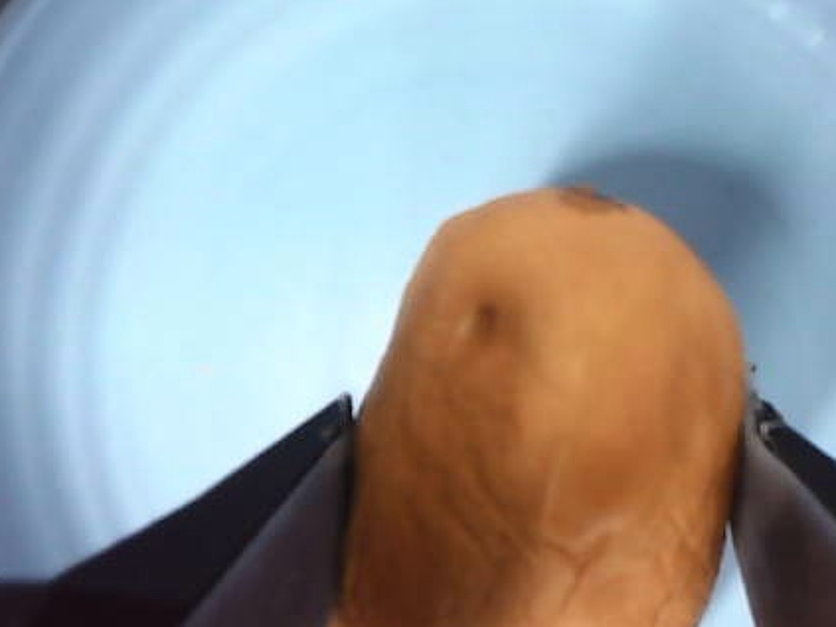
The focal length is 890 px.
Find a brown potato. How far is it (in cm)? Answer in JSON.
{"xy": [548, 438], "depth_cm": 9.6}
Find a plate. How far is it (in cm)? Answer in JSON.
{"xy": [390, 4], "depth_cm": 15.8}
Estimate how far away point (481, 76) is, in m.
0.16
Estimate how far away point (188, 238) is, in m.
0.17
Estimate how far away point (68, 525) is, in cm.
16.7
